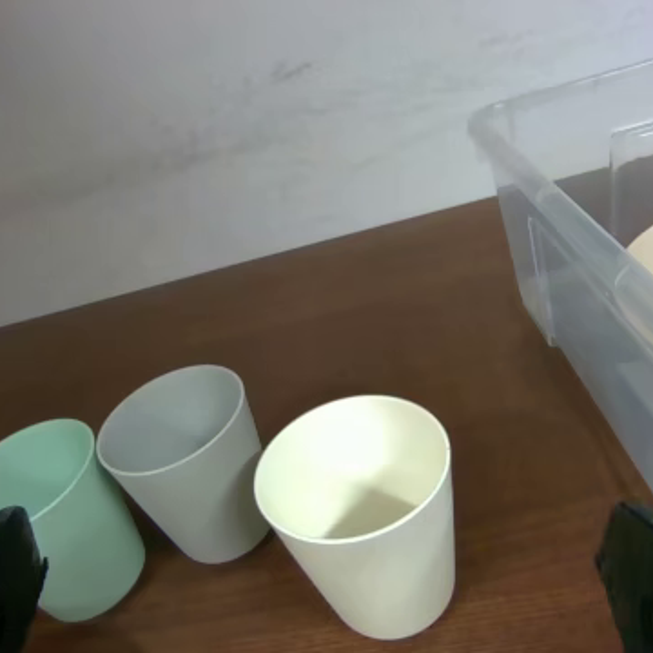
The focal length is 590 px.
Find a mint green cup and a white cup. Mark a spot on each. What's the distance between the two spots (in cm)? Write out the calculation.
Mint green cup: pixel (37, 472), depth ≈ 32.1 cm
White cup: pixel (354, 490), depth ≈ 27.5 cm
Difference across the image ≈ 17.1 cm
Depth difference = 32.1 - 27.5 = 4.6 cm
Total distance = sqrt(difference across the image^2 + depth difference^2) = sqrt(17.1^2 + 4.6^2) = 17.7 cm
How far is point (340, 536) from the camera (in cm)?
27.9
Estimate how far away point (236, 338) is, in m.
0.508
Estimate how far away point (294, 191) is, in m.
0.603
